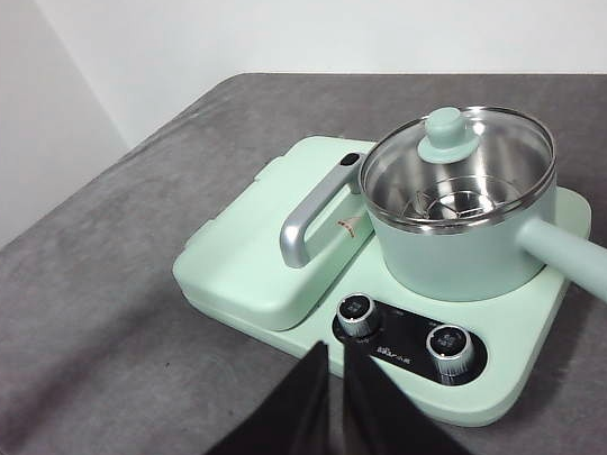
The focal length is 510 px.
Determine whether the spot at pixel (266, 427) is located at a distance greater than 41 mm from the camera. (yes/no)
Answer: Yes.
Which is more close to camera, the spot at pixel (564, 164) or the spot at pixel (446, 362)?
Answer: The spot at pixel (446, 362).
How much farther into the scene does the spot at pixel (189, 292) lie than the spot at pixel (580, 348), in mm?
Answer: 116 mm.
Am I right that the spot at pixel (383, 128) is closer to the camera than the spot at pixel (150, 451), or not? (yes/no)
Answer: No.
